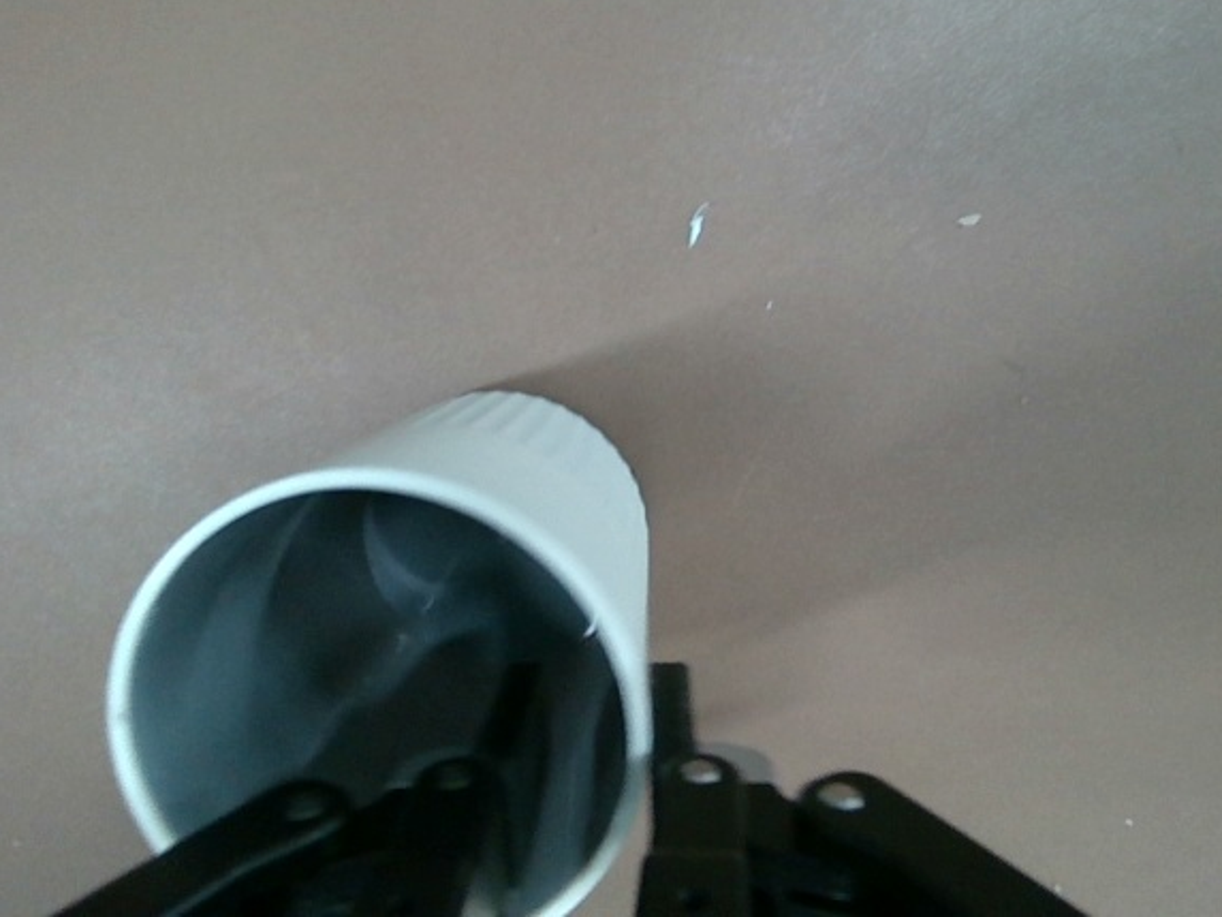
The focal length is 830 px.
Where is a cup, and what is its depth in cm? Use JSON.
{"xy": [334, 629], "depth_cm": 18.1}
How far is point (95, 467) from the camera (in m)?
0.215
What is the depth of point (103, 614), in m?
0.223
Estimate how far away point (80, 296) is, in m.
0.208
